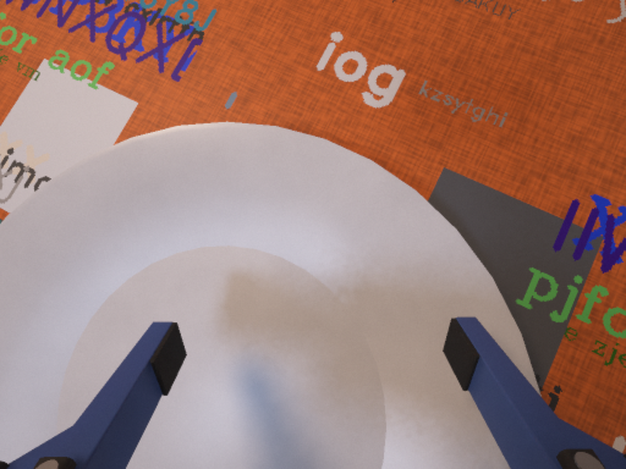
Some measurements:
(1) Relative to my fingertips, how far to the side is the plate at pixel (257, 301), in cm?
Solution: left 2.6
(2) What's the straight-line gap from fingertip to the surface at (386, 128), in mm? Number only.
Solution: 104
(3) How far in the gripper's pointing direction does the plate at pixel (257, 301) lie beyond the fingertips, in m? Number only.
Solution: 0.029
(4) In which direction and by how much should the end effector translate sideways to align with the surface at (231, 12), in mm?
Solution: left 45
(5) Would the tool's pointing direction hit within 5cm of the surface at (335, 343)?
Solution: Yes.
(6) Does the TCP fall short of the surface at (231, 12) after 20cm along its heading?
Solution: No.
